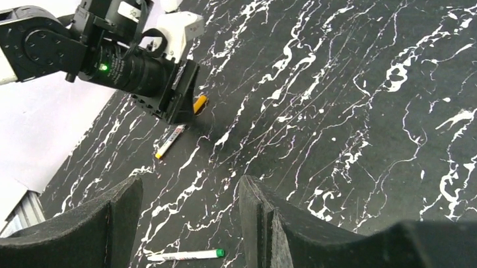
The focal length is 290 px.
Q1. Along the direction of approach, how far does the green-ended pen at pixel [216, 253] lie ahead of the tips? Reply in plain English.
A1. Still 2.0 in.

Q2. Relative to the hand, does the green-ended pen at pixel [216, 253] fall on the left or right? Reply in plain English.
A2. Should be right.

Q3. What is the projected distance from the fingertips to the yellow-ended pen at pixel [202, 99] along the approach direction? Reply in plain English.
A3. 12.7 in more.

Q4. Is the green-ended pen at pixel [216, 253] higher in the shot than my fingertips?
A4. No.

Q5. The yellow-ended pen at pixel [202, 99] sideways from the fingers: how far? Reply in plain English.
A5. Should be 0.3 in right.

